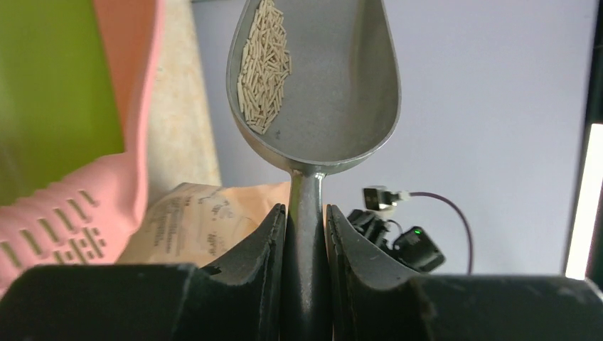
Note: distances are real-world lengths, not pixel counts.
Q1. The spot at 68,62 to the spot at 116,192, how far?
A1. ~4.5 inches

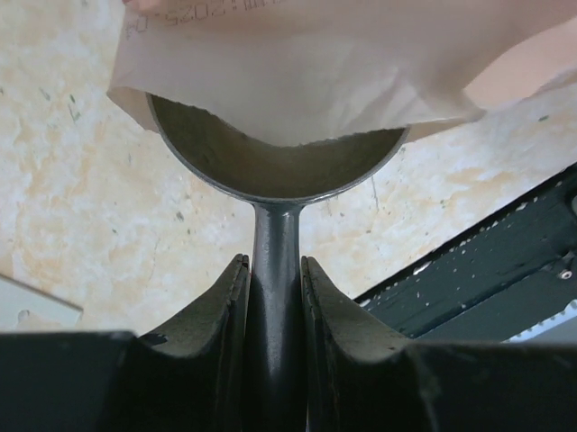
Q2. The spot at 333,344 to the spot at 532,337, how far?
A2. ~15.2 inches

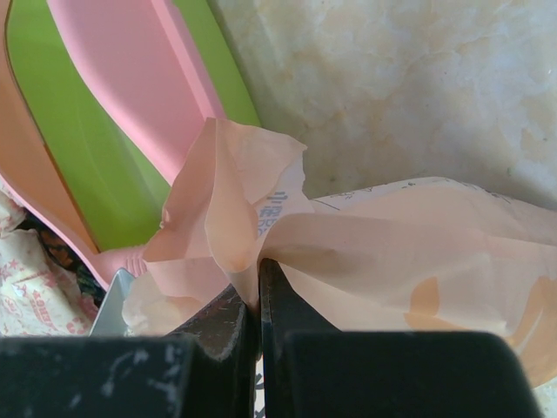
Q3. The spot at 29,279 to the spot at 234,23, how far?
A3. ~18.0 inches

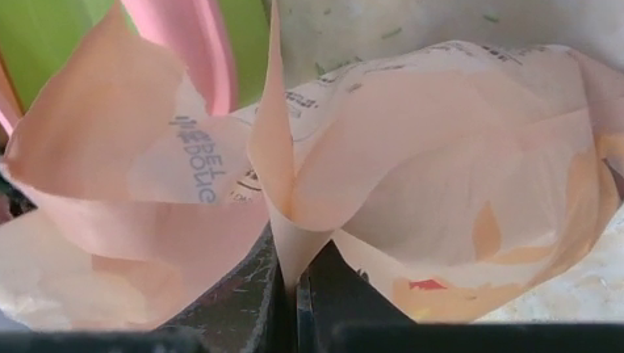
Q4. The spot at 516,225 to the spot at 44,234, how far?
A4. ~6.1 inches

